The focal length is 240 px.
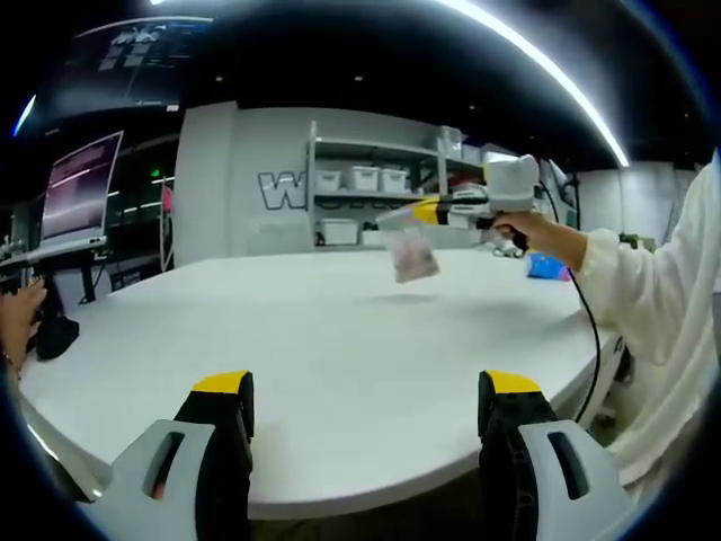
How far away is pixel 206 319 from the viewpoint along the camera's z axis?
262mm

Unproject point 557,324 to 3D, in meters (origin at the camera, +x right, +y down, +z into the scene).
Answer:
(0.239, 0.068, 0.221)

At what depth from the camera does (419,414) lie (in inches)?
4.78

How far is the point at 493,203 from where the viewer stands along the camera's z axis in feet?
0.865

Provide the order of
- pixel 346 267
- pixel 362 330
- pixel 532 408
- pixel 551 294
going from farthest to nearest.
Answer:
1. pixel 346 267
2. pixel 551 294
3. pixel 362 330
4. pixel 532 408

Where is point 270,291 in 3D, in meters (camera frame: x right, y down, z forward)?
(-0.173, 0.041, 0.417)

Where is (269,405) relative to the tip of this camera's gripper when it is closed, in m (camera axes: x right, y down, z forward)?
(-0.058, 0.036, 0.002)

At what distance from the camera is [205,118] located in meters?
1.965

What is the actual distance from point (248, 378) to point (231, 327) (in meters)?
0.176

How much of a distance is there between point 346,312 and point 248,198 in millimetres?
2690

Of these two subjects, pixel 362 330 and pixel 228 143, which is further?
pixel 228 143

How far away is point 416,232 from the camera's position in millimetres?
372

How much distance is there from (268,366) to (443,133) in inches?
127.72

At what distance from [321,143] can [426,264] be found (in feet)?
7.356

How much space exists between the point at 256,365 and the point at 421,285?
0.357 m

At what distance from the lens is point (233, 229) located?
8.049 ft

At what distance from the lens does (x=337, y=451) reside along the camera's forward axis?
0.094 m

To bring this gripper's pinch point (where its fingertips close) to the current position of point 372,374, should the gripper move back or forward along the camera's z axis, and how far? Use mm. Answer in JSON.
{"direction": "forward", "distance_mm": 44}

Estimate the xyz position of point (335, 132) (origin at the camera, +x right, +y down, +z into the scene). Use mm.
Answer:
(-383, -1766, 2735)

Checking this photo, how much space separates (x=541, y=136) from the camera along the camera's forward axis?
114.14 inches

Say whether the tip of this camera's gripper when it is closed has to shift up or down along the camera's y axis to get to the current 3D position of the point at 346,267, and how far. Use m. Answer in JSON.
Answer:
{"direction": "up", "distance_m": 0.055}

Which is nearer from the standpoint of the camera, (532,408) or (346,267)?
(532,408)

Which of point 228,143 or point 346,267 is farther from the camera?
point 228,143

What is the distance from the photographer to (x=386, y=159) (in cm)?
277.0

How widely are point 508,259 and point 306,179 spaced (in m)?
2.475

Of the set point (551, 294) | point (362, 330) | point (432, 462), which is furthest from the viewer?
point (551, 294)

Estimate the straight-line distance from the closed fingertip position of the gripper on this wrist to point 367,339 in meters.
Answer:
0.107
